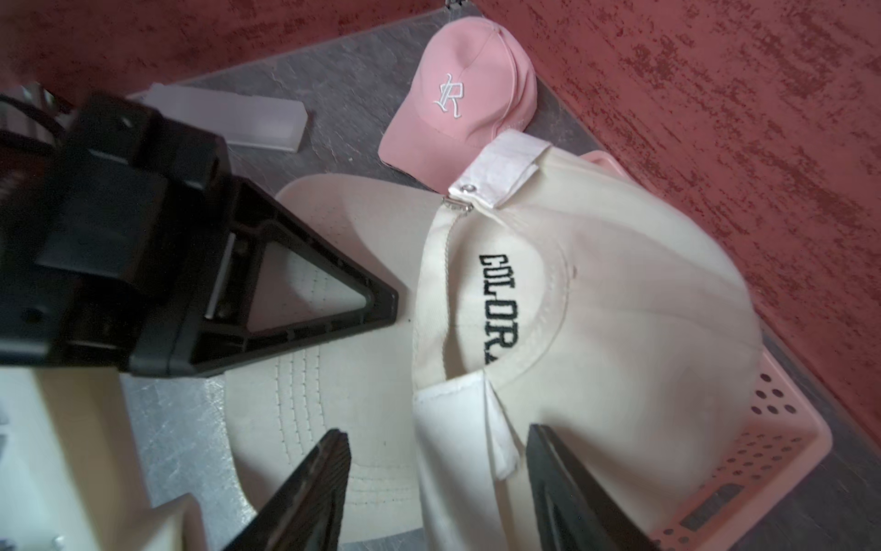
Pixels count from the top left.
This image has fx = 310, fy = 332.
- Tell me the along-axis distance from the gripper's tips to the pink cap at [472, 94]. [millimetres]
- About 391 millimetres
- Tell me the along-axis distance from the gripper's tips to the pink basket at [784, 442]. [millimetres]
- About 131 millimetres
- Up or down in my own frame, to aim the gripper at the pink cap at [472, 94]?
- Up
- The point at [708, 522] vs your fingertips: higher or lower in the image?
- Lower
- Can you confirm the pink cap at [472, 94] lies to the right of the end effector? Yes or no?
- Yes
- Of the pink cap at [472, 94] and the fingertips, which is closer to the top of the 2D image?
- The pink cap at [472, 94]
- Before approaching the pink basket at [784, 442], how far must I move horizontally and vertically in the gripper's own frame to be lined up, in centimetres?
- Right by 32.6 centimetres, then down by 17.7 centimetres
